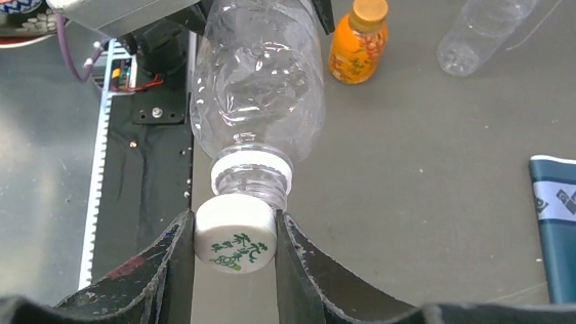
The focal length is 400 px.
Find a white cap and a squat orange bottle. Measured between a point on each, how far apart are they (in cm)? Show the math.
White cap: at (235, 223), depth ≈ 12.7 cm
Squat orange bottle: at (361, 36), depth ≈ 45.8 cm
Difference across the image ≈ 21.4 cm
Depth difference = 45.8 − 12.7 = 33.1 cm
Distance = √(difference across the image² + depth difference²) = √(21.4² + 33.1²) = 39.4 cm
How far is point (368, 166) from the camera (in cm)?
50.1
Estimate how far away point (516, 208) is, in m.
0.472
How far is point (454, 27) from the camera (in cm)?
48.7
